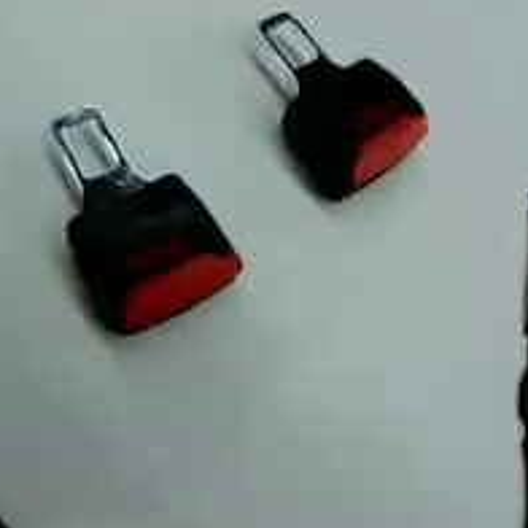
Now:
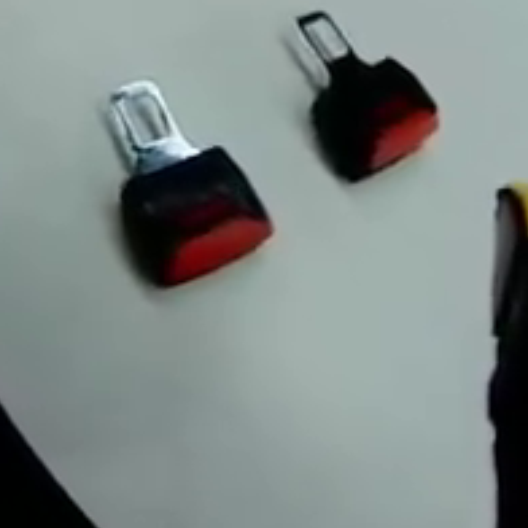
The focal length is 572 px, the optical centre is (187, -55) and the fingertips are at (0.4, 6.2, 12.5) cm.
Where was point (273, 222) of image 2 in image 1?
[241, 256]
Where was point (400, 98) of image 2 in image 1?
[381, 103]
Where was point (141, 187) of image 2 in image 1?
[90, 224]
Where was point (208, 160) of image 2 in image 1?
[163, 190]
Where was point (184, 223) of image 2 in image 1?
[139, 264]
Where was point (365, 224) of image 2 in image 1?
[350, 246]
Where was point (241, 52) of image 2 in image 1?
[197, 65]
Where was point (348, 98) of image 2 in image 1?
[322, 107]
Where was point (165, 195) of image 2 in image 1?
[117, 233]
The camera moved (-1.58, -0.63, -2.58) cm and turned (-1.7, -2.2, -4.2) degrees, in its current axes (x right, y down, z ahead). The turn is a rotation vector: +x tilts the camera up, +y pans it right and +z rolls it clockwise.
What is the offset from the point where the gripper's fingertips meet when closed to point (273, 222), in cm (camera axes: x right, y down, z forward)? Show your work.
Same point in image 1: (241, 256)
Lens distortion: too large to triangulate
Depth by eye: about 22.5 cm
Right of the camera: about 3.7 cm
Down from the camera: about 12.0 cm
From the fingertips = (right, down, depth) - fingertips = (3.7, 12.0, 22.5) - (0.4, 6.2, 12.5) = (3.3, 5.8, 10.0) cm
Between the fingers? no
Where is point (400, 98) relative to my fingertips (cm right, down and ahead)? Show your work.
Same point in image 1: (381, 103)
Lens distortion: too large to triangulate
Depth by eye: about 24.0 cm
Right of the camera: about 9.6 cm
Down from the camera: about 6.9 cm
From the fingertips = (right, down, depth) - fingertips = (9.6, 6.9, 24.0) - (0.4, 6.2, 12.5) = (9.2, 0.7, 11.5) cm
Between the fingers? no
